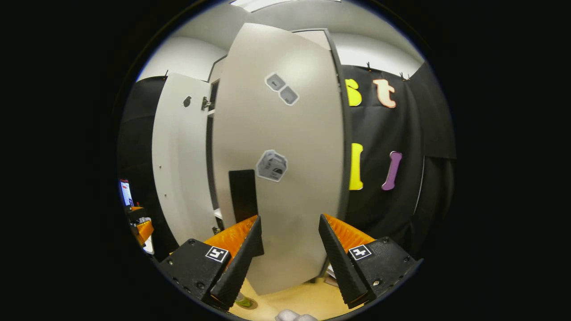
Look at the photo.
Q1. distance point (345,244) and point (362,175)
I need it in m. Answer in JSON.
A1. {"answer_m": 0.735}

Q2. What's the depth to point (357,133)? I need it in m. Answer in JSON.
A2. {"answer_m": 0.663}

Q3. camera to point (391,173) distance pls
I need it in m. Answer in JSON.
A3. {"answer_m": 0.634}

